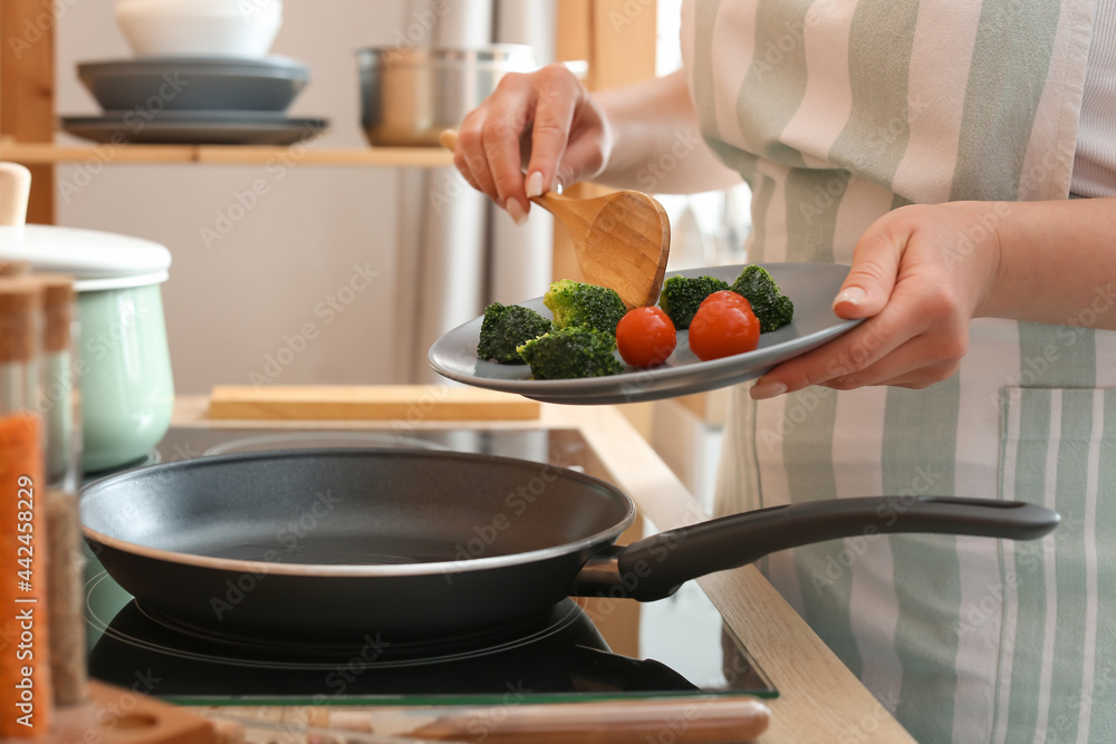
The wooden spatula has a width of 2.3 inches.
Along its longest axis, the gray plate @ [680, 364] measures 7.9 inches.
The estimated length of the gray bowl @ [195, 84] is 7.9 inches.
